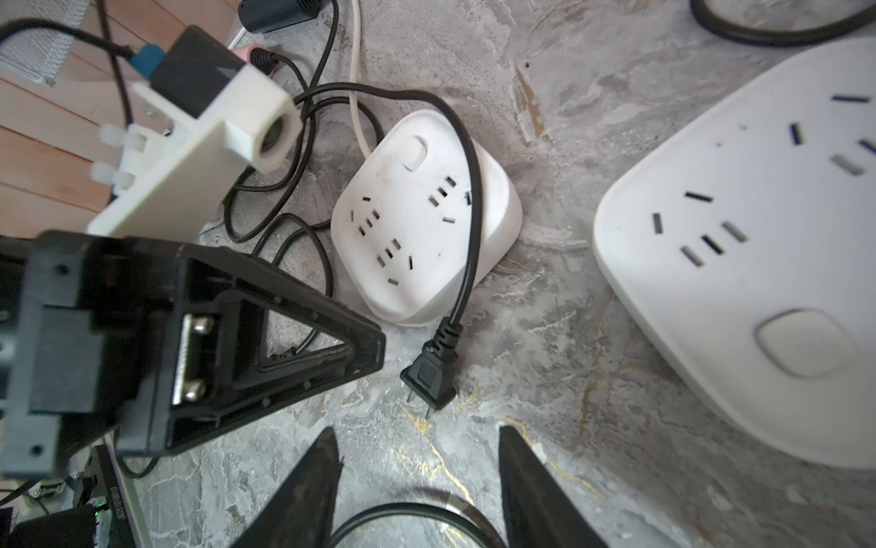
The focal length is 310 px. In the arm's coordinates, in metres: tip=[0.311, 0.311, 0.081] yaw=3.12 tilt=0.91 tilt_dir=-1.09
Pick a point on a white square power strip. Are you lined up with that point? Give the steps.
White square power strip: at (403, 208)
Going straight down, the gripper lands at: (494, 418)
Error right in the image: about -0.034 m
Error up in the image: about 0.101 m
Image right, in the arm's axes = (cos(yaw), sin(yaw)) = (cos(3.12), sin(3.12)) = (-1.000, 0.022)
Image up, in the arm's axes = (-sin(yaw), cos(yaw)) = (-0.022, -1.000)
Move = error right * image right + error up * image up = -0.034 * (-1.000, 0.022) + 0.101 * (-0.022, -1.000) = (0.032, -0.102) m
Goal = tip + move = (0.311, 0.311) + (0.032, -0.102) = (0.343, 0.209) m
Distance to move = sqrt(0.032^2 + (-0.102)^2) = 0.107 m
Lined up (within 0.02 m)? 0.107 >= 0.02, so no
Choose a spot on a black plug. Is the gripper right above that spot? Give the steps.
Black plug: at (427, 375)
Going straight down, the gripper lands at: (494, 418)
Error right in the image: about -0.028 m
Error up in the image: about 0.019 m
Image right, in the arm's axes = (cos(yaw), sin(yaw)) = (cos(3.12), sin(3.12)) = (-1.000, 0.022)
Image up, in the arm's axes = (-sin(yaw), cos(yaw)) = (-0.022, -1.000)
Move = error right * image right + error up * image up = -0.028 * (-1.000, 0.022) + 0.019 * (-0.022, -1.000) = (0.028, -0.020) m
Goal = tip + move = (0.311, 0.311) + (0.028, -0.020) = (0.339, 0.291) m
Distance to move = sqrt(0.028^2 + (-0.020)^2) = 0.034 m
Lined up (within 0.02 m)? 0.034 >= 0.02, so no
